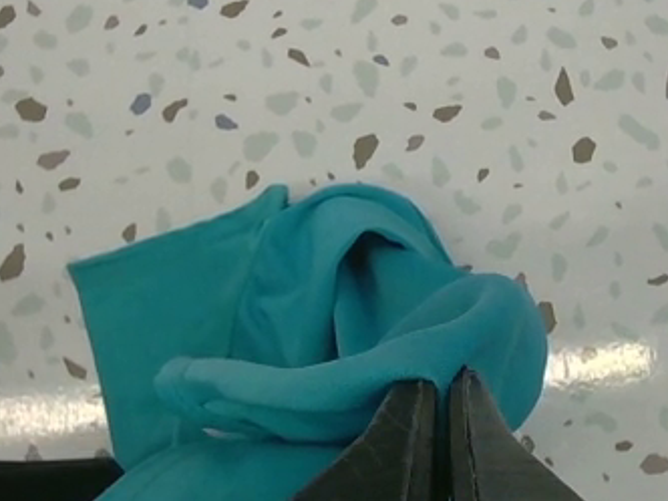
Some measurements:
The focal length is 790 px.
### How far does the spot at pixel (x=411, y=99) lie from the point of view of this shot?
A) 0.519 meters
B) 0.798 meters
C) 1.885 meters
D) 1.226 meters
A

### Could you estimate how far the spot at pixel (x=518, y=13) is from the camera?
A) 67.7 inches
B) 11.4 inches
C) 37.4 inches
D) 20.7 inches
D

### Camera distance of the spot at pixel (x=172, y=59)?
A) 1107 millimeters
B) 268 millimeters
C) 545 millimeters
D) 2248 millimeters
C

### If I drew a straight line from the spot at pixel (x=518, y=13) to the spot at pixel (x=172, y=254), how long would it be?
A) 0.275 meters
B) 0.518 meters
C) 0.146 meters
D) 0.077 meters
A

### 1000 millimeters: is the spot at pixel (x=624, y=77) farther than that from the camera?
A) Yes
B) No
B

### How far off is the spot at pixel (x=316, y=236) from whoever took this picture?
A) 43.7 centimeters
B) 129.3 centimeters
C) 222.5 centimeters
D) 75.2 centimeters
A

